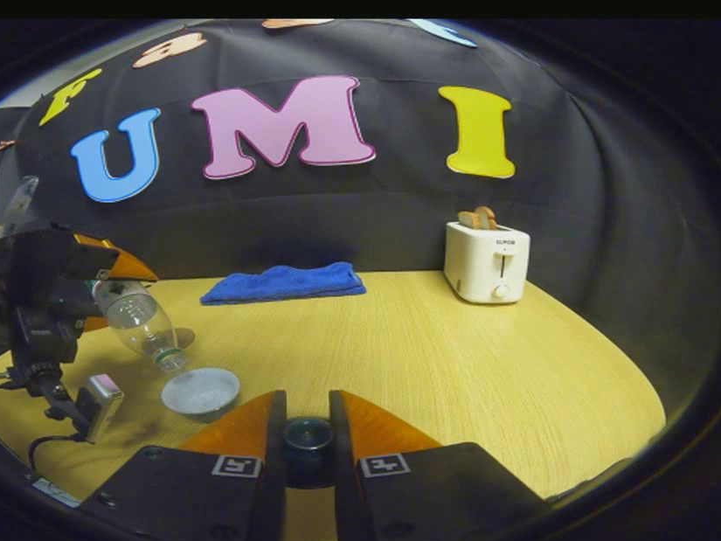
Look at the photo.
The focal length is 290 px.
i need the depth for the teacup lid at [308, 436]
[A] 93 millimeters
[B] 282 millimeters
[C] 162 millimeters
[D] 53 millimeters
A
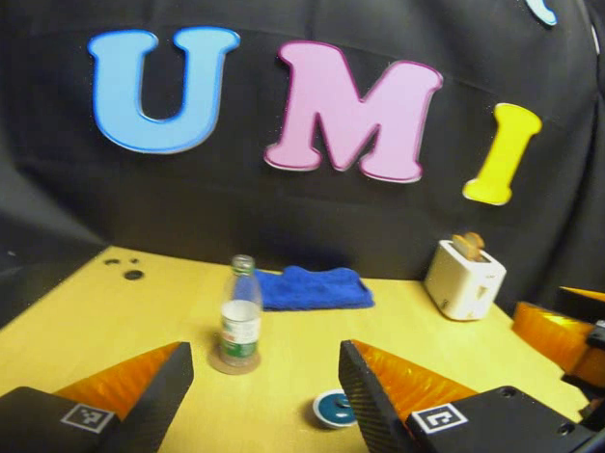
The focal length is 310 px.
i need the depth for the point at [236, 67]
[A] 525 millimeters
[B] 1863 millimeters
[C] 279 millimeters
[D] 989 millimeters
A
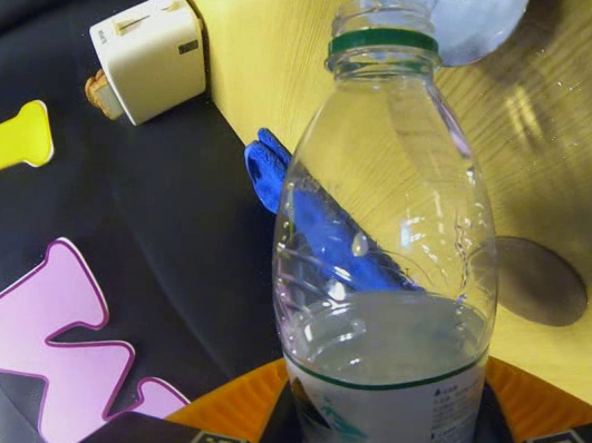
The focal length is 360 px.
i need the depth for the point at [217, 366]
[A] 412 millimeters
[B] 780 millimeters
A
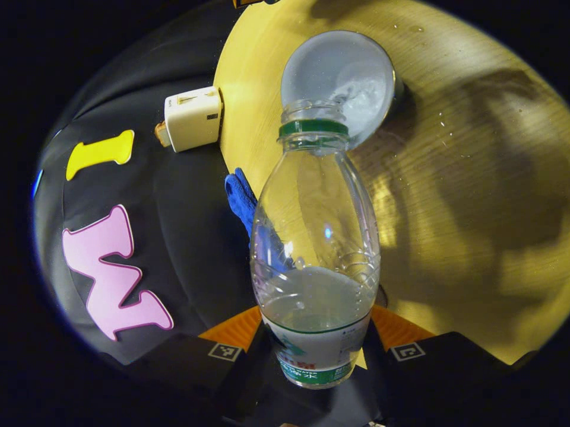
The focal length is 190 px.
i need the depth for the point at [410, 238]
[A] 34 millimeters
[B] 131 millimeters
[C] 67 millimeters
B
